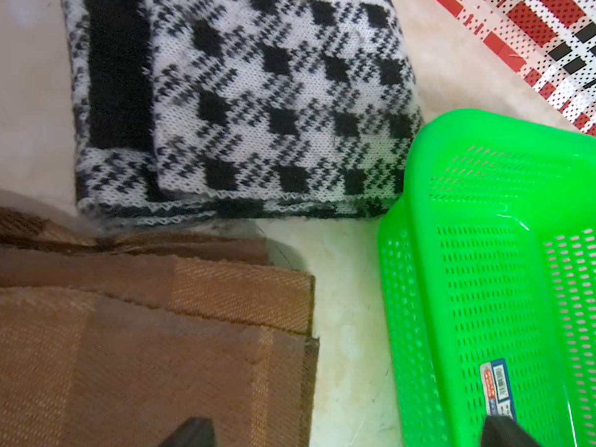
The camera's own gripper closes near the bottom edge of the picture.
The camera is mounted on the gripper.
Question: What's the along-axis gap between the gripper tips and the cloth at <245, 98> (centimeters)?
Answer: In the pointing direction, the distance still to close between the jaws and the cloth at <245, 98> is 15.9cm.

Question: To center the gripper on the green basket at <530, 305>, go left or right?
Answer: With respect to the fingers, the green basket at <530, 305> is located on the right.

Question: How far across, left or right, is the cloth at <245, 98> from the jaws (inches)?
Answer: Measured sideways from the fingers, the position of the cloth at <245, 98> is 2.3in to the left.

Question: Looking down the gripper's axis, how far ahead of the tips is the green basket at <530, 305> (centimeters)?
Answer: To be level with the green basket at <530, 305>, the gripper must still advance 21.4cm.

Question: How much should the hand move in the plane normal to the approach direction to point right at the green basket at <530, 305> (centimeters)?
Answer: The in-plane displacement from the gripper axis to the green basket at <530, 305> amounts to 18.8cm to the right and 11.8cm down.

